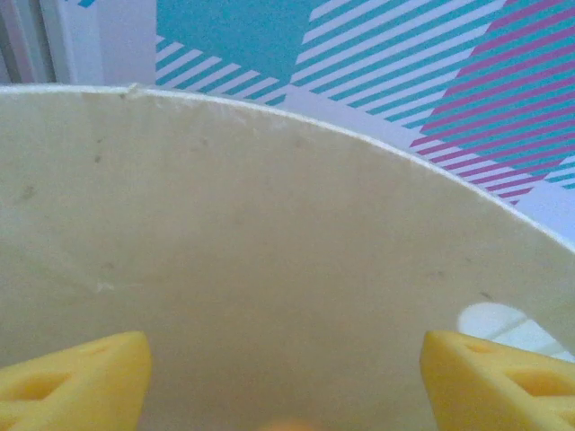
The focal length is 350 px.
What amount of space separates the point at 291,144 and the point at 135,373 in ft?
0.234

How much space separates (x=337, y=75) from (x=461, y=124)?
8.1 cm

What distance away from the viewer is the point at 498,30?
6.92 inches

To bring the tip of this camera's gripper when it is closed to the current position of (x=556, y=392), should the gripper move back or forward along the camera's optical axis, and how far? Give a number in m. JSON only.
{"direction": "back", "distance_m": 0.025}

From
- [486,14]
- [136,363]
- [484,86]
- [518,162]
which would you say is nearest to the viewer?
[136,363]

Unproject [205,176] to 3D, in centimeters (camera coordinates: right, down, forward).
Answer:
(-2.2, -1.2, 10.3)

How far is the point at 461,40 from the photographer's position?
18.2 centimetres

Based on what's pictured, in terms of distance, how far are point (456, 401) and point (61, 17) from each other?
0.280 metres

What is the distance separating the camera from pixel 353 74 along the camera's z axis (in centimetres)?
20.7

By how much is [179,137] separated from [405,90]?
159 millimetres

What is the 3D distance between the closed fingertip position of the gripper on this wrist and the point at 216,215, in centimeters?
4.5

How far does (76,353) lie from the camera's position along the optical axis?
0.249 feet

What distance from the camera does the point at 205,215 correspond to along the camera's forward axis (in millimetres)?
110

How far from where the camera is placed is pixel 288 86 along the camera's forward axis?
0.220m

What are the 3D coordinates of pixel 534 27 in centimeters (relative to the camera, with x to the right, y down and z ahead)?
(12.4, -9.3, 17.2)

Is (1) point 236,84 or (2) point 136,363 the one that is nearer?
(2) point 136,363

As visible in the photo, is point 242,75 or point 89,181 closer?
point 89,181

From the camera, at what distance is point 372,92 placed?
21.1 centimetres

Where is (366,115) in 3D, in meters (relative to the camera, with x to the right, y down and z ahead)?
(0.053, -0.064, 0.222)

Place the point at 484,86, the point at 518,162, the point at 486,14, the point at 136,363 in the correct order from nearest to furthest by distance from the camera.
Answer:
the point at 136,363 < the point at 486,14 < the point at 484,86 < the point at 518,162

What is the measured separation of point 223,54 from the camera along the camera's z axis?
215mm

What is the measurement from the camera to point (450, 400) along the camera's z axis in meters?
0.080

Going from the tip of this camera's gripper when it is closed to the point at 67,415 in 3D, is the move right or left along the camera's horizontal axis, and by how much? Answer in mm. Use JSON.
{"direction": "left", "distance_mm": 37}

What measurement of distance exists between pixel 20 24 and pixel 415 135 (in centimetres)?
24.8

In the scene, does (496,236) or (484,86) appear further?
(484,86)

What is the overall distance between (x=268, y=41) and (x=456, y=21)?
0.101 m

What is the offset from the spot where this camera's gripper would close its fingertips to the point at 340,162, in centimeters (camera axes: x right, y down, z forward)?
(1.6, -5.1, 0.9)
